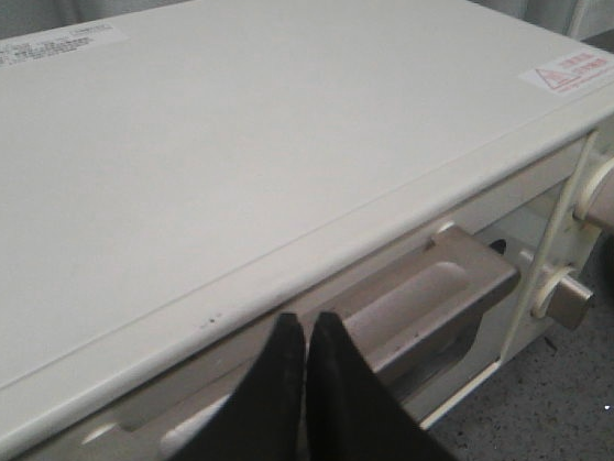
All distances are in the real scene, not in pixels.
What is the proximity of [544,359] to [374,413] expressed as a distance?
1.083ft

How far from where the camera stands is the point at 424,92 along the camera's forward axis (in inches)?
8.59

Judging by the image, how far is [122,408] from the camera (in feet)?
0.414

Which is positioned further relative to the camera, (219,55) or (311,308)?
(219,55)

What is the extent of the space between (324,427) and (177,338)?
0.059 meters

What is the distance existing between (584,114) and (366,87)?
84 millimetres

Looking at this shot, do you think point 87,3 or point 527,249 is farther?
point 87,3

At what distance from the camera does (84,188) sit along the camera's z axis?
0.546ft

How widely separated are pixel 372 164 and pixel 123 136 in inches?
3.43

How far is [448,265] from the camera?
16.7cm

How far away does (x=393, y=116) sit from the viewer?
0.669 feet

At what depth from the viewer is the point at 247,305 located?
135 mm

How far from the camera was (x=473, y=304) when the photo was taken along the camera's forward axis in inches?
6.26

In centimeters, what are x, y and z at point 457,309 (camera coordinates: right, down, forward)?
(4.3, 2.2, 15.6)

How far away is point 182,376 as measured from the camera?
0.133 metres

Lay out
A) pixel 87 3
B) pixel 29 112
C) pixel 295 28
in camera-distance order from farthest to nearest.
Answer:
1. pixel 87 3
2. pixel 295 28
3. pixel 29 112

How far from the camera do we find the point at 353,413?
77 millimetres

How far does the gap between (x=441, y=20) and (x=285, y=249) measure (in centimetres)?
19.1

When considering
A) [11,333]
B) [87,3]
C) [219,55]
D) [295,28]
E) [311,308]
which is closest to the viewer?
[11,333]

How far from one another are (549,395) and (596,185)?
16.2 cm

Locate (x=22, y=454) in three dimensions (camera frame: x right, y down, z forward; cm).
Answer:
(-5.8, 4.5, 11.4)

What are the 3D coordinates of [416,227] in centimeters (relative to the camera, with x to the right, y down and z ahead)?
(3.3, -0.1, 16.5)

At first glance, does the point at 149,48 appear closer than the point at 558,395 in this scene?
Yes
